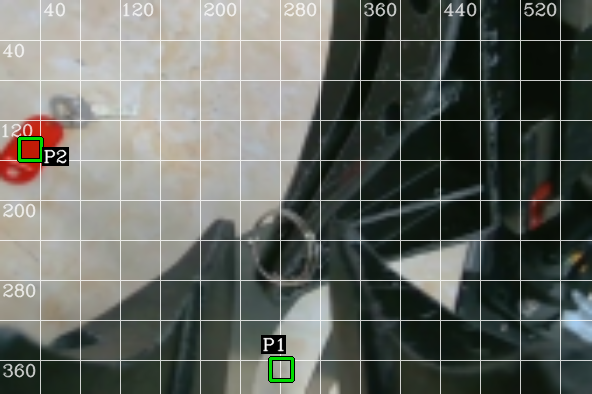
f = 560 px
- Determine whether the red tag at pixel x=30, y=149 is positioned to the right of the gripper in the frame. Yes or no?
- No.
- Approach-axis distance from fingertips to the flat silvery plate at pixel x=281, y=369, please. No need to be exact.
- 3 cm.
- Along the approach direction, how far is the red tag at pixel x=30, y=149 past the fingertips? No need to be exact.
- 12 cm.
